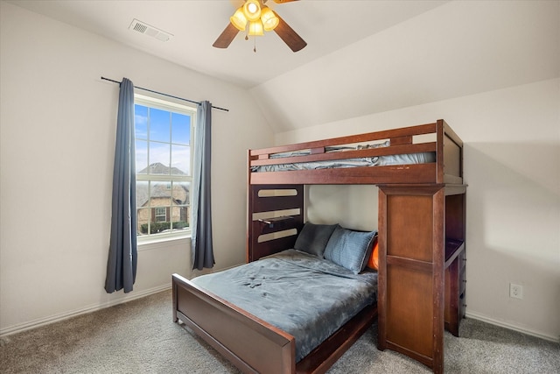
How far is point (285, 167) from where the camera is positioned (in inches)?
101

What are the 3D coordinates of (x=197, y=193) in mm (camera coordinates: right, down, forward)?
(-1014, 75, 3119)

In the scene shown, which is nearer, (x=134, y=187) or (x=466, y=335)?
(x=466, y=335)

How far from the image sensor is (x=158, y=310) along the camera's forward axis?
8.13 feet

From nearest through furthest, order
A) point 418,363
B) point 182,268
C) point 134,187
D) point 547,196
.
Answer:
point 418,363, point 547,196, point 134,187, point 182,268

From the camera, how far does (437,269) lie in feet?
5.43

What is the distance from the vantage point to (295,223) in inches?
141

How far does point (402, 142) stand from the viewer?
5.99 ft

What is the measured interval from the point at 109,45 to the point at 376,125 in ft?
9.87

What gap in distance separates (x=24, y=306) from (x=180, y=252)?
1361 millimetres

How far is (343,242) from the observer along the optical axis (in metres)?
2.73

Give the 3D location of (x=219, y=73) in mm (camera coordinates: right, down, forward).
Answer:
(-777, -1453, 3250)

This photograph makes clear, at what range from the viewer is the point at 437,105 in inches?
103

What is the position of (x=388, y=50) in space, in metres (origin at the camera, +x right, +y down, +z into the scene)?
(1.05, -1.32, 2.46)

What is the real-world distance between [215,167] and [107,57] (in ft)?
5.28

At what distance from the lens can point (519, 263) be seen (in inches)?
85.9

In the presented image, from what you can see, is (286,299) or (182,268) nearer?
(286,299)

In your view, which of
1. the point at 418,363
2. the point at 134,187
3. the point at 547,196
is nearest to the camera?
the point at 418,363

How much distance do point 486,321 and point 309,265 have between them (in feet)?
5.44

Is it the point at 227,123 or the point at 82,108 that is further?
the point at 227,123

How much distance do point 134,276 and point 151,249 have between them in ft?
1.06

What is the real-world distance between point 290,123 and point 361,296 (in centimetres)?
267

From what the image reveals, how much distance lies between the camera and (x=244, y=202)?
3756 millimetres
